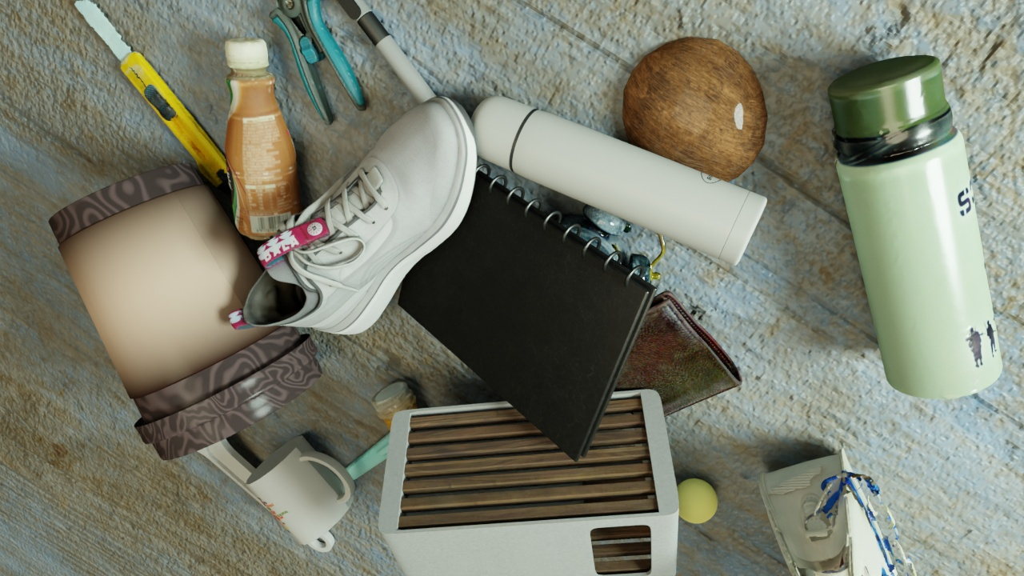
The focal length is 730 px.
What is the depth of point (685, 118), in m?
0.523
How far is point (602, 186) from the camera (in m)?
0.519
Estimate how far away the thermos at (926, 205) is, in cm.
50.5
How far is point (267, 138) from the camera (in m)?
0.601
